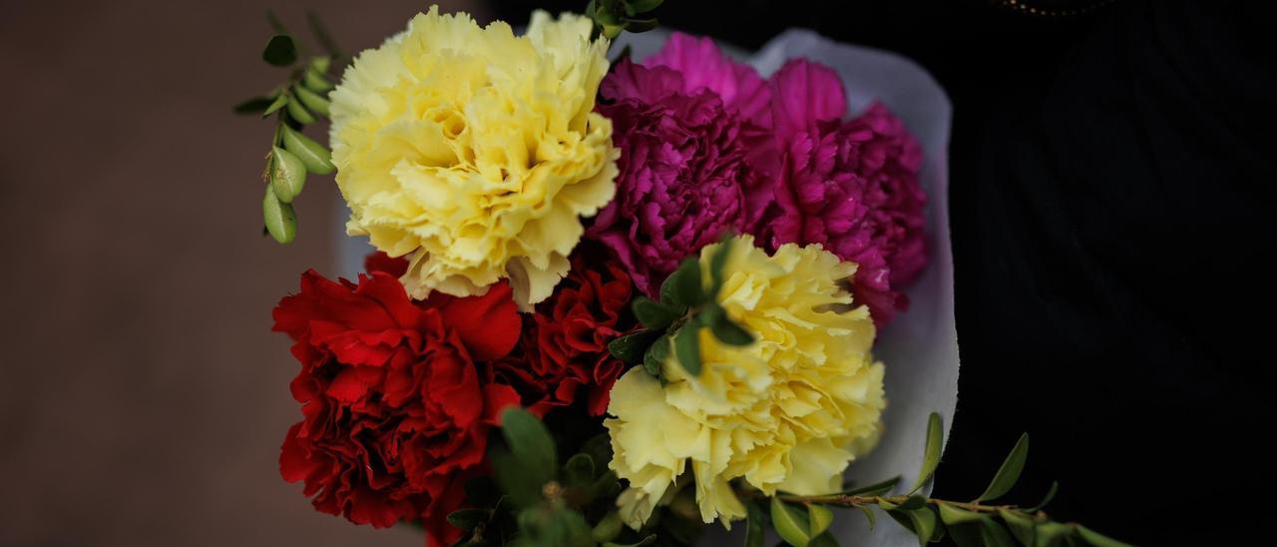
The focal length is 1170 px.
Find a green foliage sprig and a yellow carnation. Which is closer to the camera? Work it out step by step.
Green foliage sprig: at (291, 124), depth: about 29.3 cm
Yellow carnation: at (755, 390), depth: about 23.8 cm
Compare the depths: 23.8 < 29.3
Closer to the camera: yellow carnation
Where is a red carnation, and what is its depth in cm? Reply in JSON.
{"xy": [573, 338], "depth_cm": 25.2}
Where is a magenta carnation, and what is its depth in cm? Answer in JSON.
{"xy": [846, 186], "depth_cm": 27.2}
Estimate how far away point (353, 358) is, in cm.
24.3
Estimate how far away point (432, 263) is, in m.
0.251
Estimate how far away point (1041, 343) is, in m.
0.285
